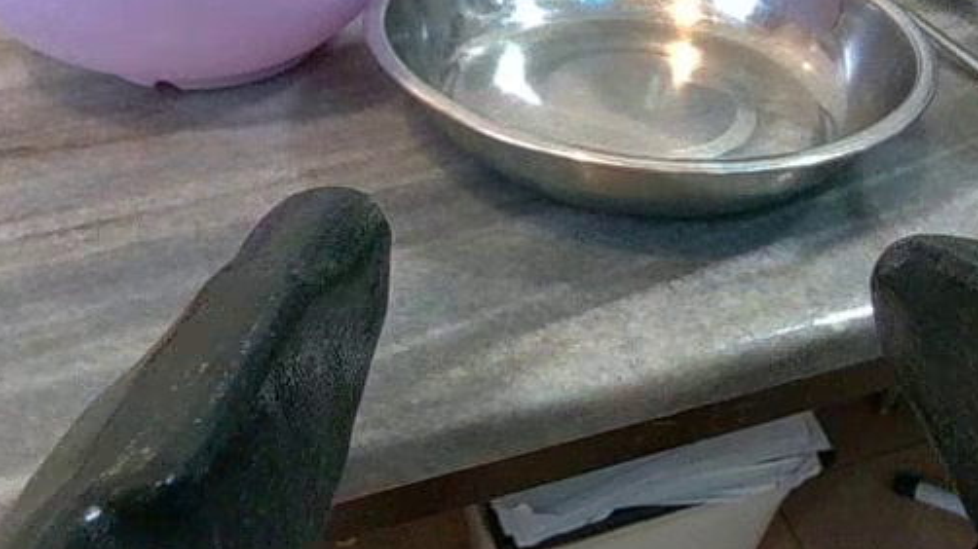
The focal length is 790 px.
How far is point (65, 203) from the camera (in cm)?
18.8
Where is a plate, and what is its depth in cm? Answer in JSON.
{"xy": [649, 55], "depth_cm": 25.9}
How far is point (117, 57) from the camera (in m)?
0.206
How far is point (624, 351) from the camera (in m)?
0.162
